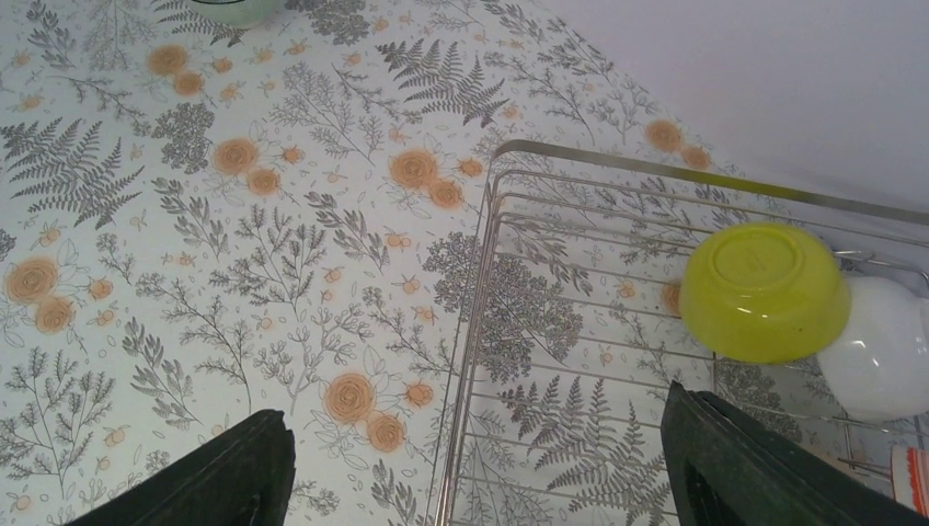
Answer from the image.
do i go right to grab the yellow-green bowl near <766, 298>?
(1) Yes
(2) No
(1)
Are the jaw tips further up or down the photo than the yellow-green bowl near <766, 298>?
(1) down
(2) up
(1)
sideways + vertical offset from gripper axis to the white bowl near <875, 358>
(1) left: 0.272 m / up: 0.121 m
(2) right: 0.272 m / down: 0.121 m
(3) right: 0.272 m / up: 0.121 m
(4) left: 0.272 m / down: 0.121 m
(2)
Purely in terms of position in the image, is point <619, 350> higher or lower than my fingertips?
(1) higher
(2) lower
(1)
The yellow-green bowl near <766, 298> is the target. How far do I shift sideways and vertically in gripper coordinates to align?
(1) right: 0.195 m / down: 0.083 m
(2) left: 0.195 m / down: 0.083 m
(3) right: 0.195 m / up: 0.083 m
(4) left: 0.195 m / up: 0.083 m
(1)
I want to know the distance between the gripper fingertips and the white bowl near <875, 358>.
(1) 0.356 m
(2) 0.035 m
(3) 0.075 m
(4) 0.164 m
(1)
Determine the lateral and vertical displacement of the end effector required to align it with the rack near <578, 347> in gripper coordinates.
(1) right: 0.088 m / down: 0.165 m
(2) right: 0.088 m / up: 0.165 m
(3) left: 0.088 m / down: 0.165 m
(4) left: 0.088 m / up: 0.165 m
(1)
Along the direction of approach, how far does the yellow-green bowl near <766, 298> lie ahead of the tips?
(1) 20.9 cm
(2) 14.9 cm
(1)
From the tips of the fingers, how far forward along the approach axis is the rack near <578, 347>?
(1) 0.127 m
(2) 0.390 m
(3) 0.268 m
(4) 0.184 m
(3)
